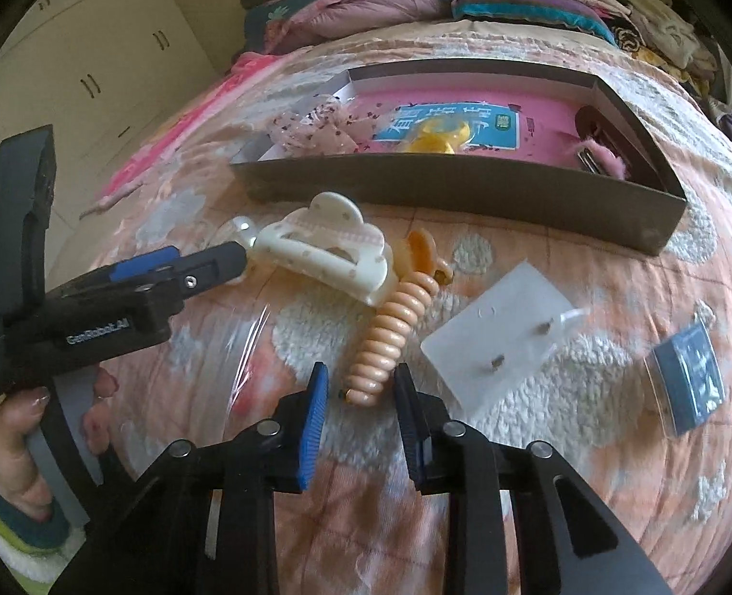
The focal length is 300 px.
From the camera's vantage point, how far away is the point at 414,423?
0.079m

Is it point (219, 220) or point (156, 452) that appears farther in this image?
point (219, 220)

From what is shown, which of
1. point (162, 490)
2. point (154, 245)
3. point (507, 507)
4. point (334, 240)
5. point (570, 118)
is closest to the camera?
point (162, 490)

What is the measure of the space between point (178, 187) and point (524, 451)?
434 millimetres

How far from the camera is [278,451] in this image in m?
0.067

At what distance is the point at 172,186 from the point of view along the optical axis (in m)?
0.337

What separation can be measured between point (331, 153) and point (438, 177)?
8.6cm

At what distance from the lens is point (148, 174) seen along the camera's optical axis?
0.453 m

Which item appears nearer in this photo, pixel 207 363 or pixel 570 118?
pixel 207 363

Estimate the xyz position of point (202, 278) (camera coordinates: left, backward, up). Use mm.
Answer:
(72, -116, 8)

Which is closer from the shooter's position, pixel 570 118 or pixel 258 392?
pixel 258 392

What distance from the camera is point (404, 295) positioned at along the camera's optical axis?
4.68 inches

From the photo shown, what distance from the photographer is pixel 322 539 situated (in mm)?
92

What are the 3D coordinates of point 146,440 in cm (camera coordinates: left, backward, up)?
(15.1, -14.3, -9.8)

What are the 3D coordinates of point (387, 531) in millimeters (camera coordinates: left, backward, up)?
(-9, -88, -91)

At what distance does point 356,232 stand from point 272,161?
9.0 centimetres

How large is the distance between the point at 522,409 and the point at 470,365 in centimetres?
2.9

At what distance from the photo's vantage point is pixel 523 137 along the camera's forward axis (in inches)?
6.83

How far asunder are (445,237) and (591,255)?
80 mm

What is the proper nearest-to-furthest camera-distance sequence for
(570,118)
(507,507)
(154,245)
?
(507,507), (570,118), (154,245)

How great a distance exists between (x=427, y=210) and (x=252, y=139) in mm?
165

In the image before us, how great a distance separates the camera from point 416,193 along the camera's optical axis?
0.152m

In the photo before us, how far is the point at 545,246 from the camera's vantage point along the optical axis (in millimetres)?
128
